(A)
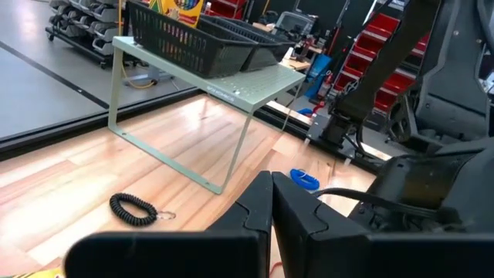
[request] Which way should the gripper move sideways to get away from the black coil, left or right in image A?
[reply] right
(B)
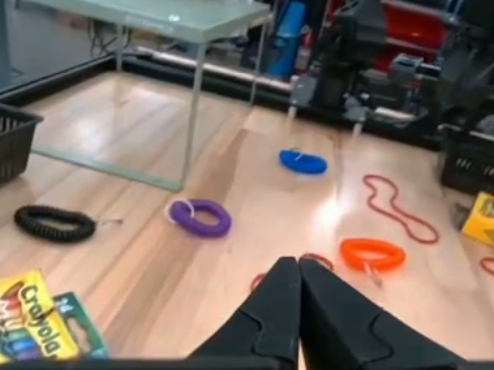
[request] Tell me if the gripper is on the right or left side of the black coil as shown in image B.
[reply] right
